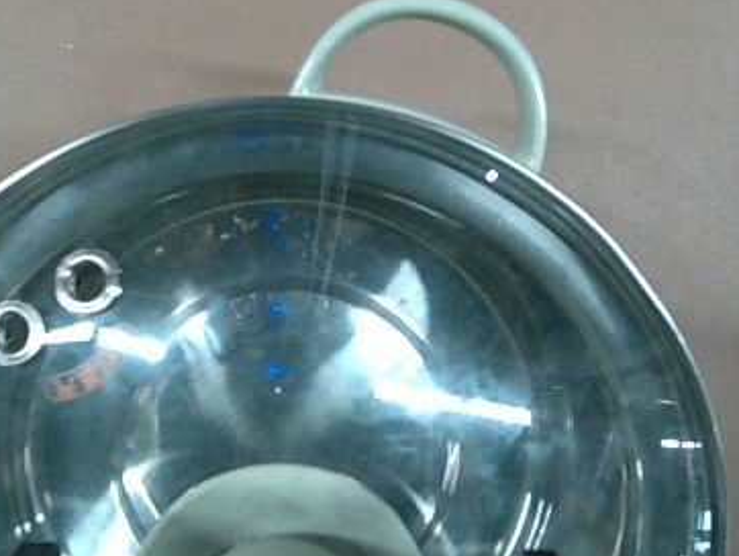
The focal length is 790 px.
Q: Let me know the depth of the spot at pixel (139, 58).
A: 32.1 centimetres
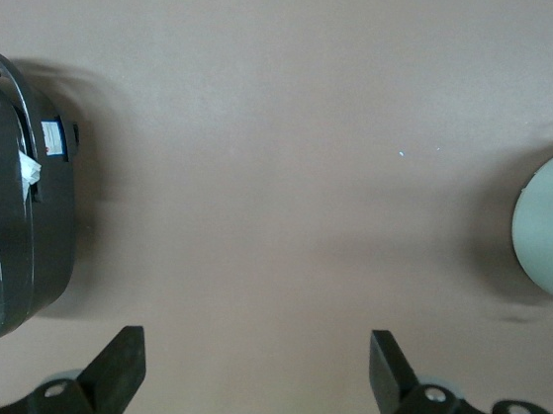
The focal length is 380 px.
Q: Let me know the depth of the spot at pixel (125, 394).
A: 13.1 centimetres
